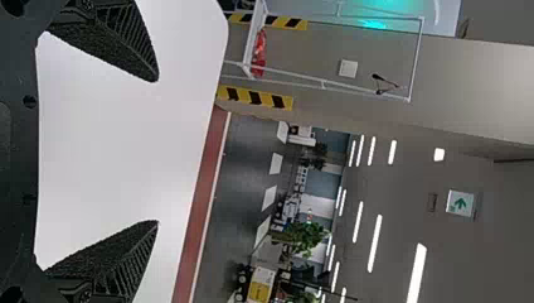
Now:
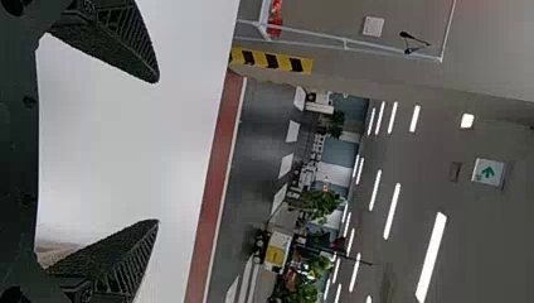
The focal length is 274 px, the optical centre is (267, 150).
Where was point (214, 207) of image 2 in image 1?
[196, 241]
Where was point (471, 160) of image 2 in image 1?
[445, 192]
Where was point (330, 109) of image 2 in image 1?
[312, 141]
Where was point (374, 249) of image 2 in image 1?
[359, 283]
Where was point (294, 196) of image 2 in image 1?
[277, 229]
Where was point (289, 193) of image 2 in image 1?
[272, 226]
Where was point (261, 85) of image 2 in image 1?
[245, 119]
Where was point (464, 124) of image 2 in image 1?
[436, 157]
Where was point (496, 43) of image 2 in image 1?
[456, 86]
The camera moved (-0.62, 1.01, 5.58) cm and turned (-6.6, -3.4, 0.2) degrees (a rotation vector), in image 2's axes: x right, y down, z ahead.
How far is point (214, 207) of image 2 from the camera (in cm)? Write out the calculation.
Match in image 1: (196, 241)
Lens distortion: small
Corrected for the turn = (196, 241) rotated by (6.6, 3.4, -0.2) degrees = (215, 206)
Parallax in x = 215 - 214 = 1 px, too small to triangulate
Estimated depth ≈ 326.2 cm
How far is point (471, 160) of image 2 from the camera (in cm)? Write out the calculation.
Match in image 1: (445, 192)
Lens distortion: small
Corrected for the turn = (445, 192) rotated by (6.6, 3.4, -0.2) degrees = (467, 161)
Parallax in x = 467 - 471 = -4 px, too small to triangulate
Estimated depth ≈ 320.0 cm
